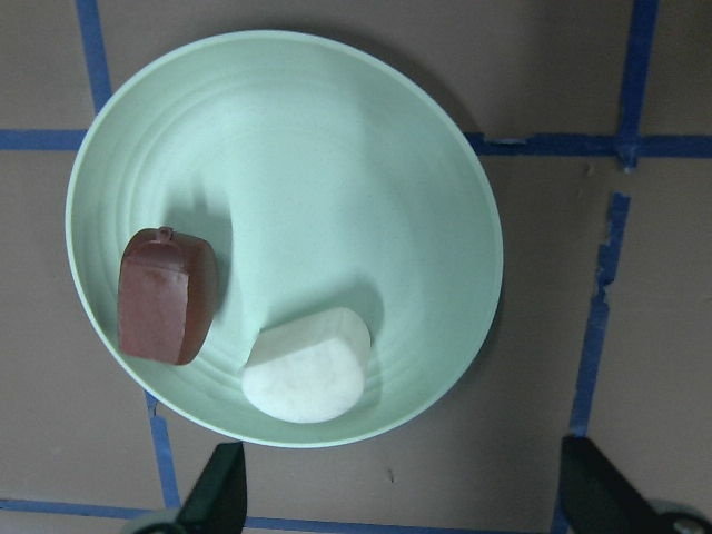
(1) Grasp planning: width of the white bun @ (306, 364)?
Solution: 6.3 cm
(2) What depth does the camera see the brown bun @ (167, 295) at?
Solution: 22.2 cm
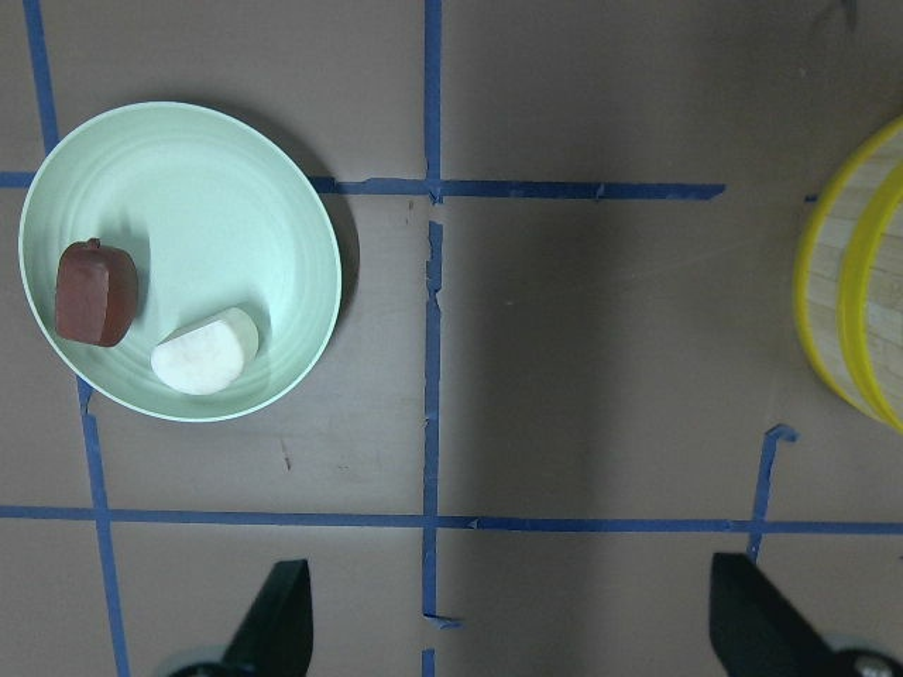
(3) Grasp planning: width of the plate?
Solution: 19.7 cm
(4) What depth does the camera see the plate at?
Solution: 40.8 cm
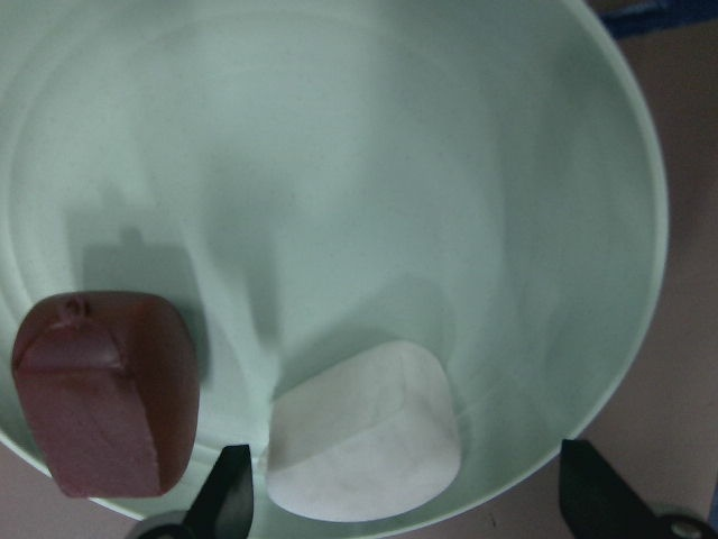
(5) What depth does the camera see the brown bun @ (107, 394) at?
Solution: 12.6 cm
